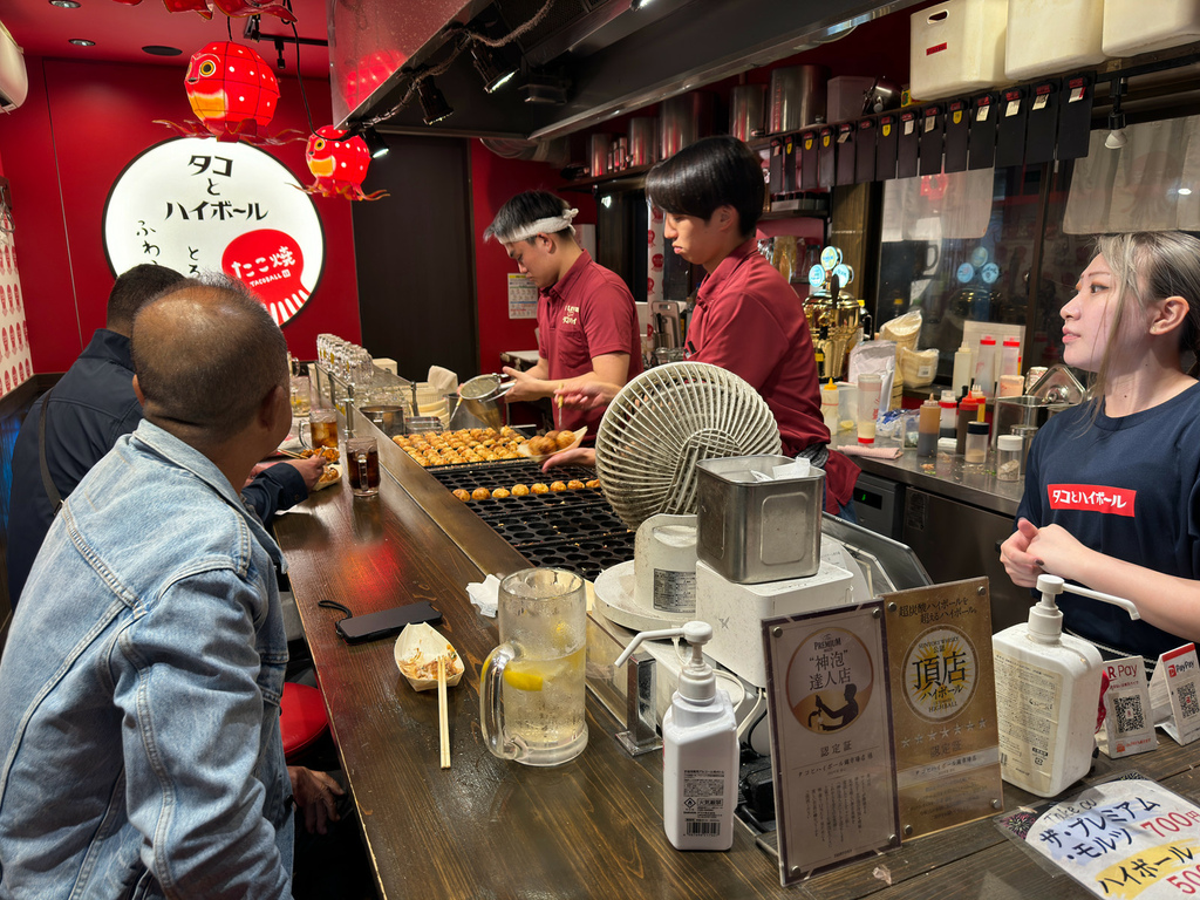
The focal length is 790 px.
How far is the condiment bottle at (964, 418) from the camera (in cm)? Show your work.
Edges: (968, 392), (963, 456)
Real size ≈ 25.8 cm
Size in pixels = √((968 - 963)² + (456 - 392)²) = 64 px
Depth = focal length × real size / size in pixels = 790 × 25.8 / 64 = 318.5 cm
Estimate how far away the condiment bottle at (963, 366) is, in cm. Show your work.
Edges: (963, 340), (959, 399)
Real size ≈ 28.1 cm
Size in pixels = √((963 - 959)² + (399 - 340)²) = 59 px
Depth = focal length × real size / size in pixels = 790 × 28.1 / 59 = 376.3 cm
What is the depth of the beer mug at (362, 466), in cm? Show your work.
Edges: (360, 437), (365, 496)
Real size ≈ 17.4 cm
Size in pixels = √((365 - 360)² + (496 - 437)²) = 59 px
Depth = focal length × real size / size in pixels = 790 × 17.4 / 59 = 233.0 cm
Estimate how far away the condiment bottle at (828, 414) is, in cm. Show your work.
Edges: (831, 377), (831, 442)
Real size ≈ 29.2 cm
Size in pixels = 442 - 377 = 65 px
Depth = focal length × real size / size in pixels = 790 × 29.2 / 65 = 354.9 cm
